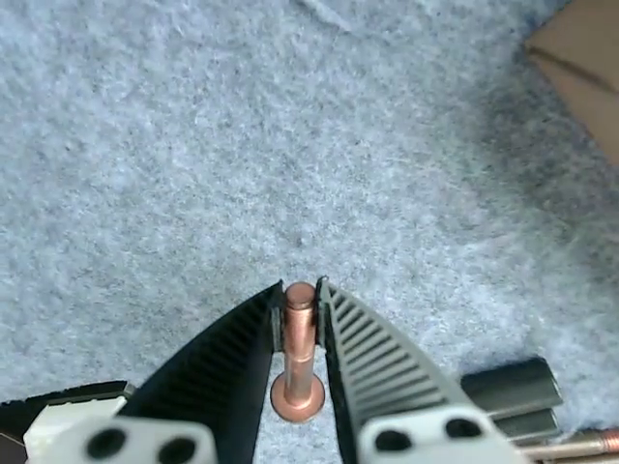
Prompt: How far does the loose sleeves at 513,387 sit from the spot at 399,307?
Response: 5.3 cm

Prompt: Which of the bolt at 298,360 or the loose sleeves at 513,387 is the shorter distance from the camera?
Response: the bolt

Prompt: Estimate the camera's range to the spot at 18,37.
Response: 13.0 cm

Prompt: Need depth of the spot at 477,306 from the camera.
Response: 16.5 cm

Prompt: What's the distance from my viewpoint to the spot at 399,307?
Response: 16.9 cm

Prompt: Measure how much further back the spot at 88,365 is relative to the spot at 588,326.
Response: 4.1 cm

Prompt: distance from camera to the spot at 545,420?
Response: 17.4 cm

